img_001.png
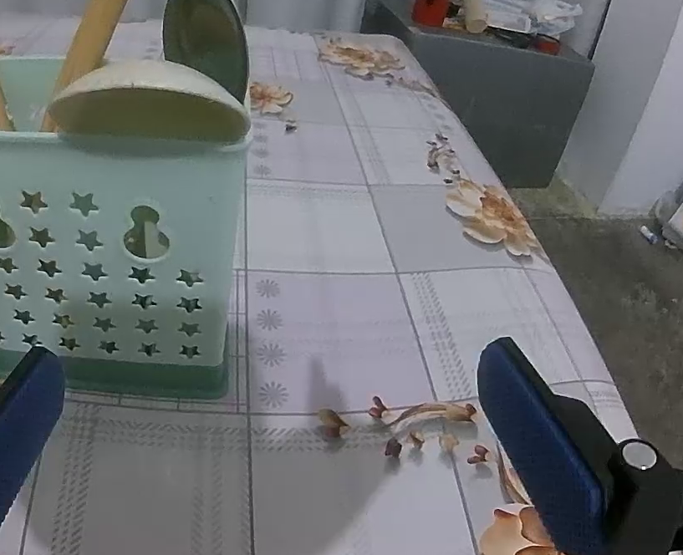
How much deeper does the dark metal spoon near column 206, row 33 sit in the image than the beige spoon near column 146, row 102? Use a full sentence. The depth of the dark metal spoon near column 206, row 33 exceeds that of the beige spoon near column 146, row 102 by 3.1 centimeters.
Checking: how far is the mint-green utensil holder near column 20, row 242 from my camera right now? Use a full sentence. The camera sees the mint-green utensil holder near column 20, row 242 at a depth of 15.8 centimeters.
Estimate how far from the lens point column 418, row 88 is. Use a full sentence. Point column 418, row 88 is at a depth of 57.2 centimeters.
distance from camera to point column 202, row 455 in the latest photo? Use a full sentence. The distance from the camera to point column 202, row 455 in the latest photo is 21.8 centimeters.
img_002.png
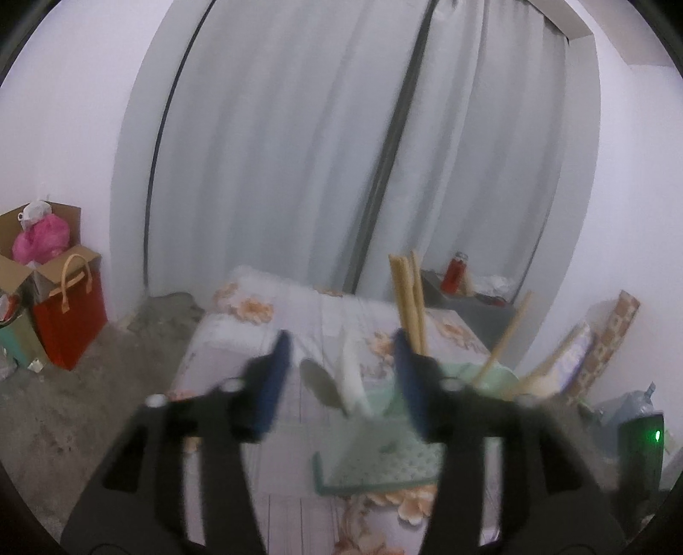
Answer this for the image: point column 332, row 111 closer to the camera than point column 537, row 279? Yes
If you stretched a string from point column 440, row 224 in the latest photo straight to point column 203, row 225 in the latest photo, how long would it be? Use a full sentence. Going straight from point column 440, row 224 in the latest photo to point column 203, row 225 in the latest photo covers 111.9 centimeters.
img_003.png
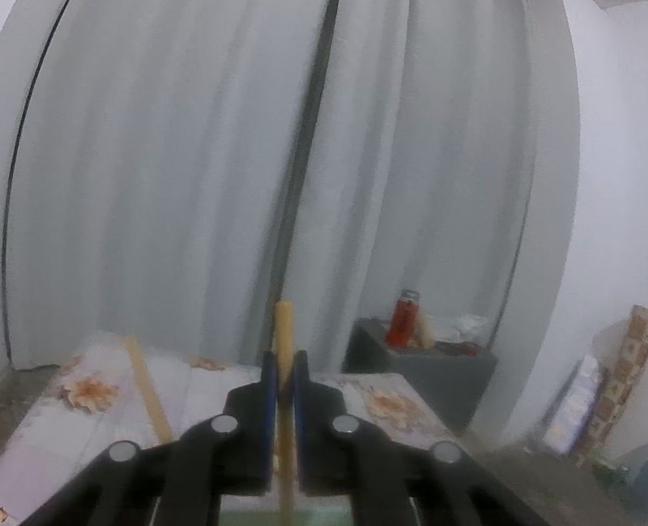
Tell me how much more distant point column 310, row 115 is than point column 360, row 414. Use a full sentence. In this image, point column 310, row 115 is behind point column 360, row 414 by roughly 46.9 centimeters.
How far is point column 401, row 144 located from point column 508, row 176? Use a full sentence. Point column 401, row 144 and point column 508, row 176 are 57.3 centimeters apart.
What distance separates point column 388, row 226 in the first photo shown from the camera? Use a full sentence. The distance from the camera to point column 388, row 226 in the first photo shown is 36.3 centimeters.
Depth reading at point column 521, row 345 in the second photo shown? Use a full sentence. The range from the camera to point column 521, row 345 in the second photo shown is 122.1 centimeters.
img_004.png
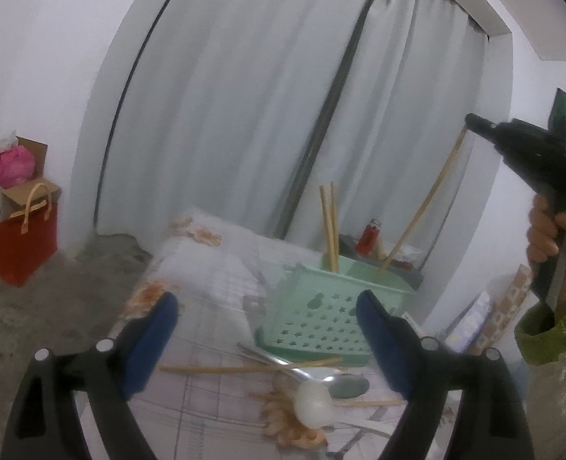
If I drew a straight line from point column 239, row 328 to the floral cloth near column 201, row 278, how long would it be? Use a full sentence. The straight-line distance between point column 239, row 328 and the floral cloth near column 201, row 278 is 11.8 centimeters.
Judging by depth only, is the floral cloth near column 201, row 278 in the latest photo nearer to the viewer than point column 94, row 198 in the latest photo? Yes
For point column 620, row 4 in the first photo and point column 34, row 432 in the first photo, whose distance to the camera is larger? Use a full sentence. Comparing point column 620, row 4 in the first photo with point column 34, row 432 in the first photo, the object at greater depth is point column 620, row 4 in the first photo.
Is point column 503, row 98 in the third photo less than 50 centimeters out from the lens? No
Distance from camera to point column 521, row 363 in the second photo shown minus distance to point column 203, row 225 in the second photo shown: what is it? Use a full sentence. The depth offset of point column 521, row 363 in the second photo shown relative to point column 203, row 225 in the second photo shown is 19.6 centimeters.
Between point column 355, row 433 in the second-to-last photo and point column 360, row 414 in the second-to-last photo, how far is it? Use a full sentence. The vector from point column 360, row 414 in the second-to-last photo to point column 355, row 433 in the second-to-last photo has a length of 45.2 centimeters.
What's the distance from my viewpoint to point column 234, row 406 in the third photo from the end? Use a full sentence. The camera sees point column 234, row 406 in the third photo from the end at a depth of 6.8 centimeters.
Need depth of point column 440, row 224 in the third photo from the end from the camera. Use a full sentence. Point column 440, row 224 in the third photo from the end is at a depth of 125.2 centimeters.
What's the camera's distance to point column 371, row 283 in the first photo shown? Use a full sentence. The estimated depth of point column 371, row 283 in the first photo shown from the camera is 32.0 centimeters.
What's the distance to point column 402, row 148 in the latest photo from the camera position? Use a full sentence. The camera sees point column 402, row 148 in the latest photo at a depth of 129.8 centimeters.
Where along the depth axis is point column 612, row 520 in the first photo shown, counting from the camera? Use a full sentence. From where the picture was taken, point column 612, row 520 in the first photo shown is about 6.4 centimeters away.
